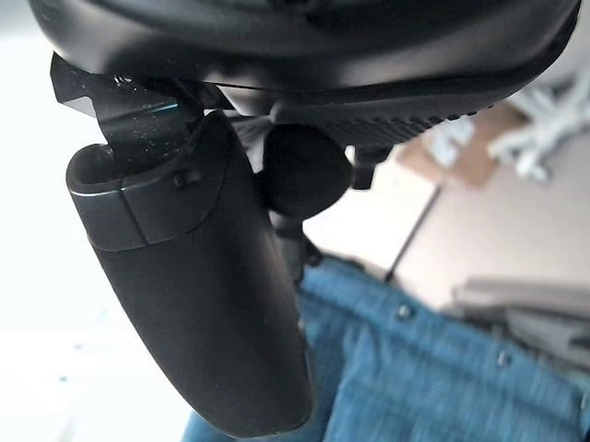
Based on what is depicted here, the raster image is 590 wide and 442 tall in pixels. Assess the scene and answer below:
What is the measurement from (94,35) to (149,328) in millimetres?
58

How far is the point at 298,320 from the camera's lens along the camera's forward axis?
3.53 inches

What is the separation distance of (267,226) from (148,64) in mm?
41

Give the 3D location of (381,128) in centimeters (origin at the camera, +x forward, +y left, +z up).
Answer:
(6.1, -1.9, 2.2)

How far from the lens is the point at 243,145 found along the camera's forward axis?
0.235ft

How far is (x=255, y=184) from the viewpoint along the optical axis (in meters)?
0.069

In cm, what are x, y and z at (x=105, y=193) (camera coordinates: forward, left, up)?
(5.3, 3.5, 0.6)

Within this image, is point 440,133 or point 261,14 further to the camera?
point 440,133

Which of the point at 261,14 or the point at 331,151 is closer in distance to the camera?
the point at 261,14

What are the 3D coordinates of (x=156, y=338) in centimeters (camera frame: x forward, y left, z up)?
(6.7, 3.3, -2.6)

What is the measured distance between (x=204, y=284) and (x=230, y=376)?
0.030m

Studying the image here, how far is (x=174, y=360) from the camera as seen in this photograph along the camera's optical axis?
0.070 m

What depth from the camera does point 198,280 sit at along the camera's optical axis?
0.204 feet

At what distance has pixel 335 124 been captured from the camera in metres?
0.061

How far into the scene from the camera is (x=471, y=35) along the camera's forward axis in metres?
0.043

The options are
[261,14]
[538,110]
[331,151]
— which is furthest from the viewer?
[538,110]

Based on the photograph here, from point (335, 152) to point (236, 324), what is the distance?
4.8 cm

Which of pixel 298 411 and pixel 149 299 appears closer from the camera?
pixel 149 299

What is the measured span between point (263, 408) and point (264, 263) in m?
0.045

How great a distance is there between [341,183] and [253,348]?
48mm

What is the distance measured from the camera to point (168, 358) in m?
0.070

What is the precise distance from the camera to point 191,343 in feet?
0.225

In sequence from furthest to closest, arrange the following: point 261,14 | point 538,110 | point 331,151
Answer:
point 538,110 → point 331,151 → point 261,14
